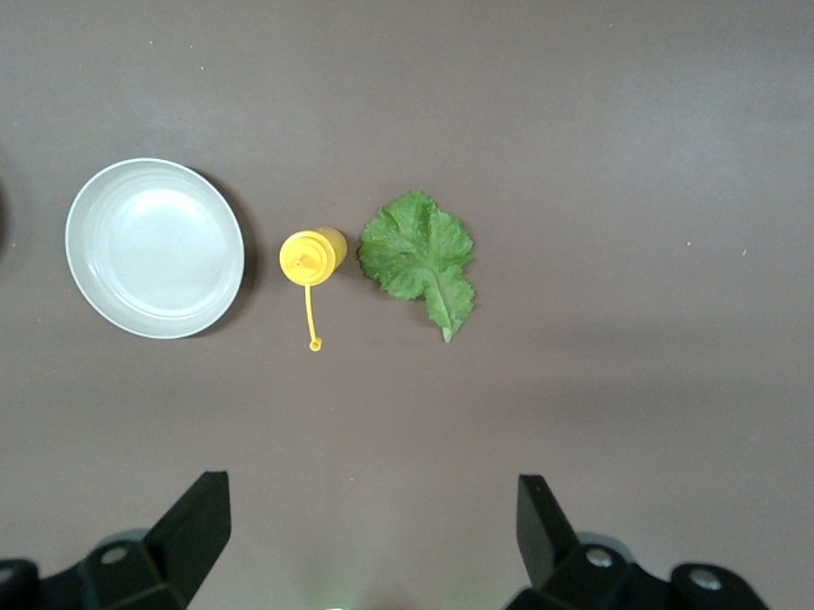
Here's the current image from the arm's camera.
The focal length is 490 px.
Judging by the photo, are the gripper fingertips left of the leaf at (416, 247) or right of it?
left
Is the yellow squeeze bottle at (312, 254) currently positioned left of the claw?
yes
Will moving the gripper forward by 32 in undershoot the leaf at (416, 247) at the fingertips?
no
